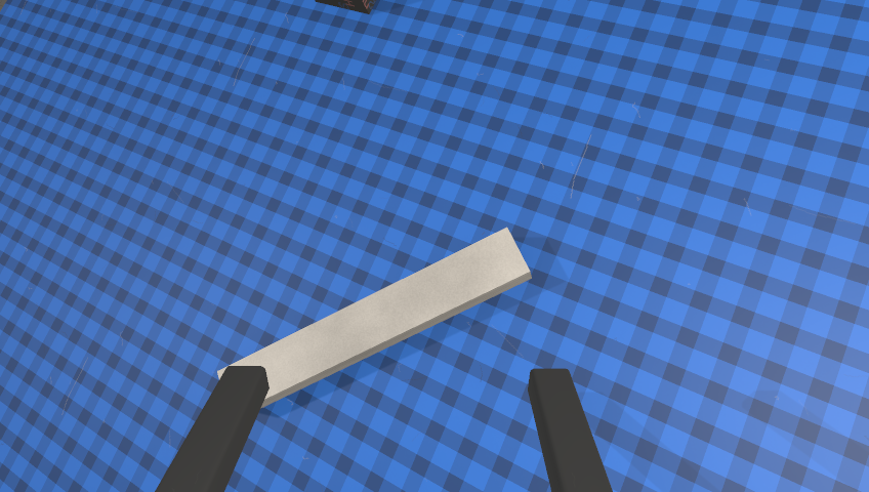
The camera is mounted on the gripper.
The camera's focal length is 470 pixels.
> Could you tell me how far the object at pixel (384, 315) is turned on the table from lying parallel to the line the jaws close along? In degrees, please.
24 degrees
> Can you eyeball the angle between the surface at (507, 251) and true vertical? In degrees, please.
90 degrees
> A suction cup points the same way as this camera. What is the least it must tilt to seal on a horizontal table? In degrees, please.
19 degrees
